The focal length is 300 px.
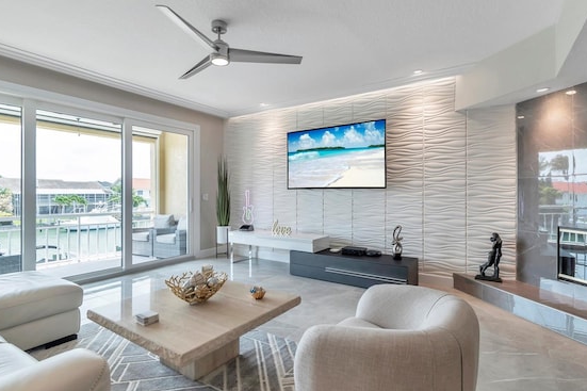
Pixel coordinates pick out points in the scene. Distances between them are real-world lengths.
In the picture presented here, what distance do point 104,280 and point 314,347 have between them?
3815 mm

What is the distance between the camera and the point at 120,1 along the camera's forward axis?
233cm

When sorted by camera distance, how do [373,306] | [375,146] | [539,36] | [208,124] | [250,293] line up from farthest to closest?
1. [208,124]
2. [375,146]
3. [539,36]
4. [250,293]
5. [373,306]

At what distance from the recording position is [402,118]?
13.3 ft

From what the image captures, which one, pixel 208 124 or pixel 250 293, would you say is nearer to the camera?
pixel 250 293

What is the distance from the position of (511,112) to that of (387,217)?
1875 mm

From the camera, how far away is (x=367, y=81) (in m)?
3.99

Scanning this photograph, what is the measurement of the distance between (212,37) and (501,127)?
3.30 metres

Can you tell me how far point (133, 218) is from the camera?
4499 millimetres

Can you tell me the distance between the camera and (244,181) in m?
5.62

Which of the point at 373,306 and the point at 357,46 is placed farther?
the point at 357,46

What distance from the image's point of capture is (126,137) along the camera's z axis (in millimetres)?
4360

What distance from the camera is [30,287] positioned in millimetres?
2207

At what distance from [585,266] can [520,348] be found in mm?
1168

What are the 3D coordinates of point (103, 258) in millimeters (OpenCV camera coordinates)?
(-2828, 936, 4560)

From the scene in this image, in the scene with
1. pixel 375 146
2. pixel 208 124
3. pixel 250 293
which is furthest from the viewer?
pixel 208 124

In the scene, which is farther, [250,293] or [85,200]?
[85,200]

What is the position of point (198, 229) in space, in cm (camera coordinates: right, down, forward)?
(-168, 60, 540)

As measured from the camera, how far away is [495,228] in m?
3.54

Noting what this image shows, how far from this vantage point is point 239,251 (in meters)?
5.72

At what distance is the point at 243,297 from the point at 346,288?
6.19 ft

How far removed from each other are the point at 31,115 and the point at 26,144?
339 millimetres

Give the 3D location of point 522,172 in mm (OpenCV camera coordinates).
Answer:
(2527, -259, 3357)
